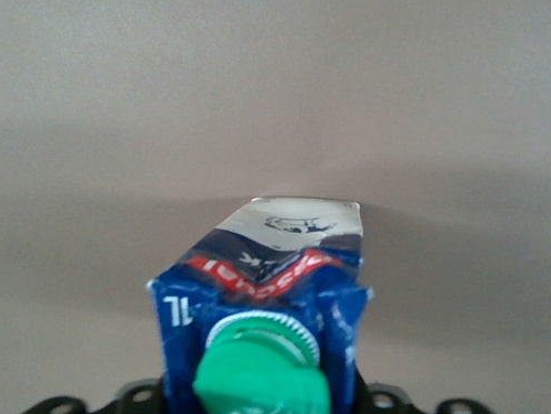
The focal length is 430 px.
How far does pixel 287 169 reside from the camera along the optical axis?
0.29 metres

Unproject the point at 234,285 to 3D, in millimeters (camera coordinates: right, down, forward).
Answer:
(-12, 23, 126)

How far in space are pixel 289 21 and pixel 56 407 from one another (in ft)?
0.78

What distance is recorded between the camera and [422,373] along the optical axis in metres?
0.32

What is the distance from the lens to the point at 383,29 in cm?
26.3

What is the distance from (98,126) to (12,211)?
0.10 m

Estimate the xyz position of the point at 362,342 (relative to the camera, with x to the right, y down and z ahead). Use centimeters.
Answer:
(6.6, 10.3, 32.0)

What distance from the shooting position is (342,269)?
0.14m

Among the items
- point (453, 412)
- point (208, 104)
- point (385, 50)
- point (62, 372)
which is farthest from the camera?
point (62, 372)

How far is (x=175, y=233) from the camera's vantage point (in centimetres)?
31.3

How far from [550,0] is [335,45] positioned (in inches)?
5.22

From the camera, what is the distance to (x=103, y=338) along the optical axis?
1.123ft

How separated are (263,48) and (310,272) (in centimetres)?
18.8

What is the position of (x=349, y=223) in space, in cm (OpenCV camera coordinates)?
(3.9, 0.9, 22.3)

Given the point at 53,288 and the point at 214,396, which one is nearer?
the point at 214,396

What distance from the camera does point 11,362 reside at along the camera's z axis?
0.36 metres

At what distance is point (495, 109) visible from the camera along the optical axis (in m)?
0.27

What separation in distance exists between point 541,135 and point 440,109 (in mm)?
69

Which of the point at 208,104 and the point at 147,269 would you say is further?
the point at 147,269

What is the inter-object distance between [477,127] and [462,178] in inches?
1.36

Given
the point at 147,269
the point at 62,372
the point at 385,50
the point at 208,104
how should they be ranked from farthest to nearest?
1. the point at 62,372
2. the point at 147,269
3. the point at 208,104
4. the point at 385,50

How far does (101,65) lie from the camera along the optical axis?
28.8 cm
